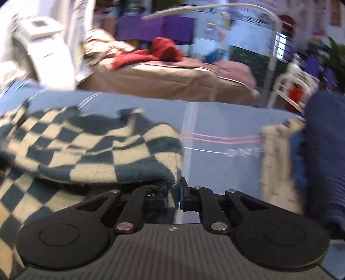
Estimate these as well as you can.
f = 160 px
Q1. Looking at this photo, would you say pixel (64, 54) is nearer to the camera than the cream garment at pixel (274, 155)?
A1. Nope

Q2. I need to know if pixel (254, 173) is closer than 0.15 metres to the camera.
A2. Nope

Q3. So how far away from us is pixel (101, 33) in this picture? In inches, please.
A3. 42.2

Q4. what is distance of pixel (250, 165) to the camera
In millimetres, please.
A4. 267

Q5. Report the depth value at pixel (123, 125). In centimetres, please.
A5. 31.9

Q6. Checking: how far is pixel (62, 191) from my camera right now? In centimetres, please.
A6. 16.1

